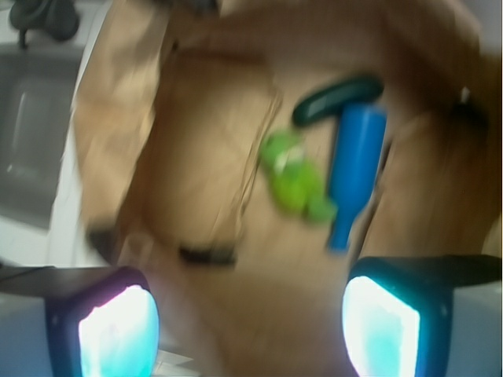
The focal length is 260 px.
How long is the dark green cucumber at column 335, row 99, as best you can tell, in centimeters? 7.0cm
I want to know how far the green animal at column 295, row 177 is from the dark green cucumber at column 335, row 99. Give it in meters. 0.068m
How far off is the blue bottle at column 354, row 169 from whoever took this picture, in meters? 0.184m
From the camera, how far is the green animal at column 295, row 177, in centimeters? 18.1cm
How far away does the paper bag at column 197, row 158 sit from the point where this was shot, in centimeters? 21.5cm
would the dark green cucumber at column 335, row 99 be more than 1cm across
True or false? true
